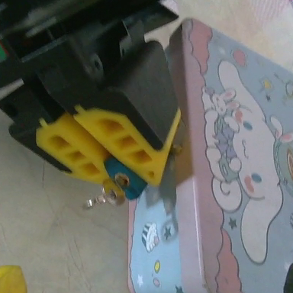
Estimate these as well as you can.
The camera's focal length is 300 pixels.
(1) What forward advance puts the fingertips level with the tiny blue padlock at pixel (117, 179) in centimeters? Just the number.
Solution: 6.0
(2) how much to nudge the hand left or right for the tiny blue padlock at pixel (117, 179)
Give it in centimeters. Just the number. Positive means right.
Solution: -1.8
